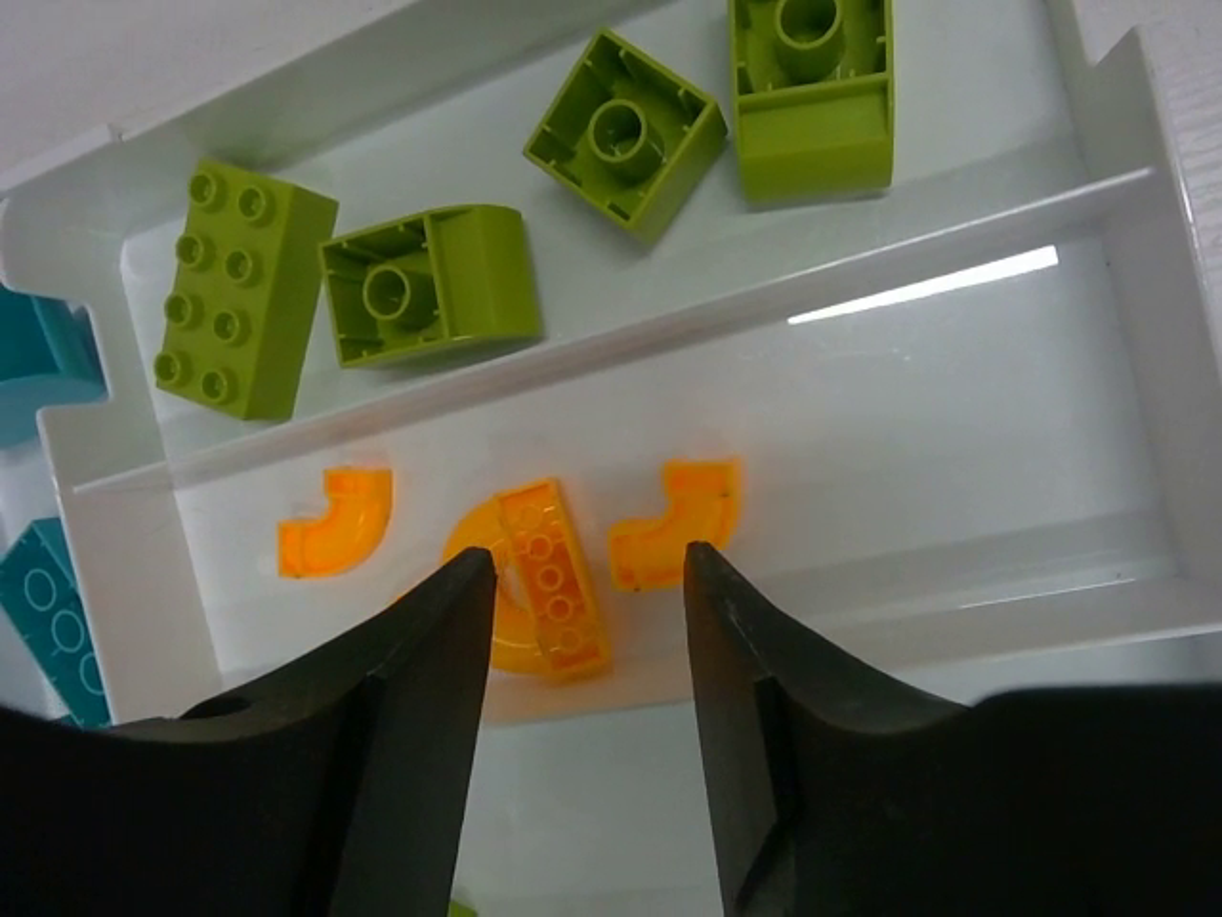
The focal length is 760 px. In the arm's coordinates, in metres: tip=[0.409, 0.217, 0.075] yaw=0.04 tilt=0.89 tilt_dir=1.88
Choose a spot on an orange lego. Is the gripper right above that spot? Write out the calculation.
Orange lego: pixel (646, 549)
Spot straight below the gripper: (640, 539)
Offset right in the image ~ 0.001 m
Offset up in the image ~ -0.002 m
Image right, in the arm's axes = (cos(yaw), sin(yaw)) = (cos(0.04), sin(0.04)) = (0.999, 0.040)
Image up, in the arm's axes = (-sin(yaw), cos(yaw)) = (-0.040, 0.999)
Move = offset right * image right + offset up * image up = 0.001 * (0.999, 0.040) + (-0.002) * (-0.040, 0.999) = (0.001, -0.002) m
Goal = tip + move = (0.409, 0.217) + (0.001, -0.002) = (0.410, 0.215) m
Distance to move = sqrt(0.001**2 + (-0.002)**2) = 0.002 m
Lined up (within 0.02 m)? 0.002 < 0.02, so yes
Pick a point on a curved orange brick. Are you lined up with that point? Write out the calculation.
Curved orange brick: pixel (545, 629)
Spot straight below the gripper: (640, 539)
Offset right in the image ~ -0.024 m
Offset up in the image ~ -0.022 m
Image right, in the arm's axes = (cos(yaw), sin(yaw)) = (cos(0.04), sin(0.04)) = (0.999, 0.040)
Image up, in the arm's axes = (-sin(yaw), cos(yaw)) = (-0.040, 0.999)
Move = offset right * image right + offset up * image up = -0.024 * (0.999, 0.040) + (-0.022) * (-0.040, 0.999) = (-0.023, -0.023) m
Goal = tip + move = (0.409, 0.217) + (-0.023, -0.023) = (0.386, 0.194) m
Distance to move = sqrt((-0.023)**2 + (-0.023)**2) = 0.033 m
Lined up (within 0.02 m)? 0.033 >= 0.02, so no
